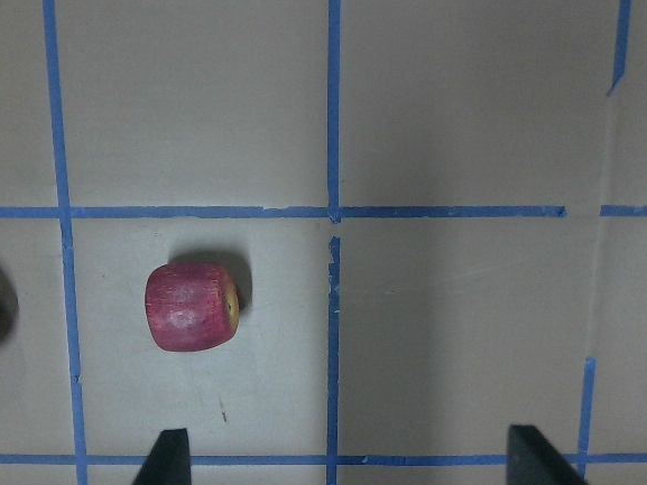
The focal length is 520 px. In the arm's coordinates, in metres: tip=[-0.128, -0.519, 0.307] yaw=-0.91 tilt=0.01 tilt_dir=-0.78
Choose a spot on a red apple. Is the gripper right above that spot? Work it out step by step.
Red apple: at (191, 297)
Going straight down, the gripper lands at: (316, 276)
Gap right in the picture ≈ -0.100 m
Gap up in the picture ≈ -0.003 m
Picture right, in the arm's axes = (cos(yaw), sin(yaw)) = (cos(-0.91), sin(-0.91)) = (0.614, -0.790)
Picture up, in the arm's axes = (-sin(yaw), cos(yaw)) = (0.790, 0.614)
Move = gap right × picture right + gap up × picture up = -0.100 × (0.614, -0.790) + (-0.003) × (0.790, 0.614) = (-0.064, 0.077) m
New position = tip + move = (-0.128, -0.519) + (-0.064, 0.077) = (-0.192, -0.442) m
Length of the move = √((-0.064)² + 0.077²) = 0.100 m
Lined up (within 0.02 m)? 0.100 ≥ 0.02, so no
